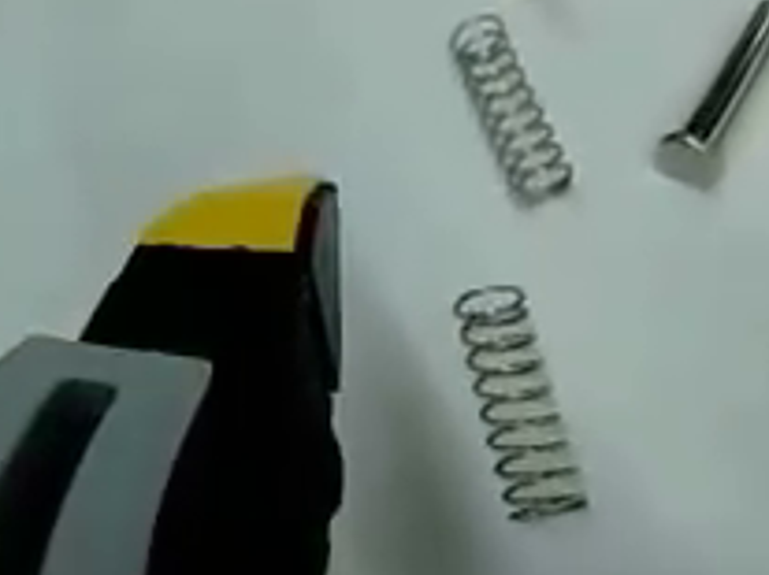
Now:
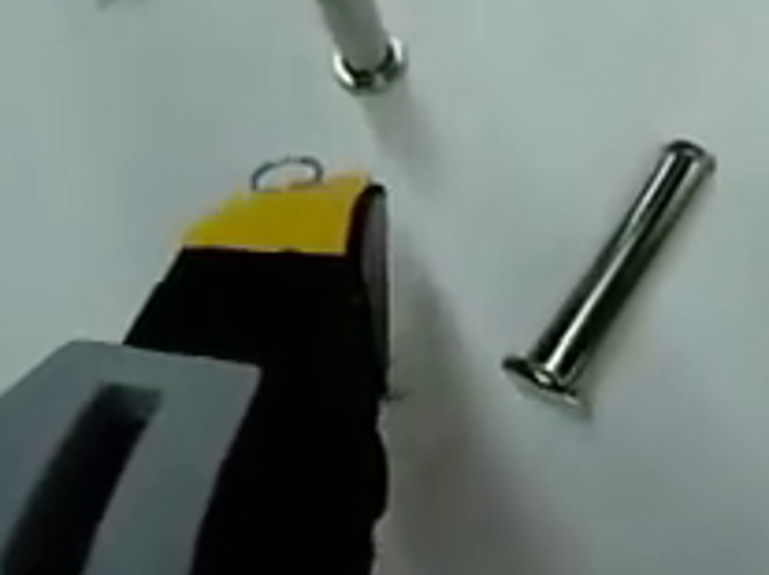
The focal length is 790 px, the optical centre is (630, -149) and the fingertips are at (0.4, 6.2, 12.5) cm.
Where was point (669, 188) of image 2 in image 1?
[766, 25]
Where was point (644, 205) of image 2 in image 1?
[750, 37]
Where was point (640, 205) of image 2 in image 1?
[745, 38]
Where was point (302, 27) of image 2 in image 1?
out of view
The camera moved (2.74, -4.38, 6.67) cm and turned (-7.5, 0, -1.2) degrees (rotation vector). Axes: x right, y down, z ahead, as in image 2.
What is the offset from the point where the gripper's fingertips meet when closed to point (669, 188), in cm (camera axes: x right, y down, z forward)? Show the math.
Match in image 1: (766, 25)
Lens distortion: large, but it mostly cancels out here
With the camera's turn undone = (766, 25) rotated by (7.5, 0, 1.2) degrees = (761, -78)
Shift in y = -78 - 188 = -266 px
Pixels from centre = -78 - (-149) = 71 px
Depth = (focal length · move down - pixels from centre · move ahead) / shift = (790 · (-4.38) - 71 · 6.67) / (-266) = (-3460.2 - 473.57) / (-266) = -3933.77 / (-266) = 14.8 cm
Right of the camera ≈ 0.8 cm
Down from the camera ≈ 6.8 cm
Offset = (right, down, depth) - fingertips = (0.8, 6.8, 14.8) - (0.4, 6.2, 12.5) = (0.4, 0.6, 2.3) cm
Between the fingers? no
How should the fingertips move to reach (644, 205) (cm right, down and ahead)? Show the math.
Match in image 1: (750, 37)
Lens distortion: large, but it mostly cancels out here
With the camera's turn undone = (750, 37) rotated by (7.5, 0, 1.2) degrees = (745, -67)
Shift in y = -67 - 205 = -272 px
Pixels from centre = -67 - (-149) = 82 px
Depth = (focal length · move down - pixels from centre · move ahead) / shift = (790 · (-4.38) - 82 · 6.67) / (-272) = (-3460.2 - 546.94) / (-272) = -4007.14 / (-272) = 14.7 cm
Right of the camera ≈ 0.3 cm
Down from the camera ≈ 7.1 cm
Offset = (right, down, depth) - fingertips = (0.3, 7.1, 14.7) - (0.4, 6.2, 12.5) = (-0.1, 0.9, 2.2) cm
Between the fingers? no
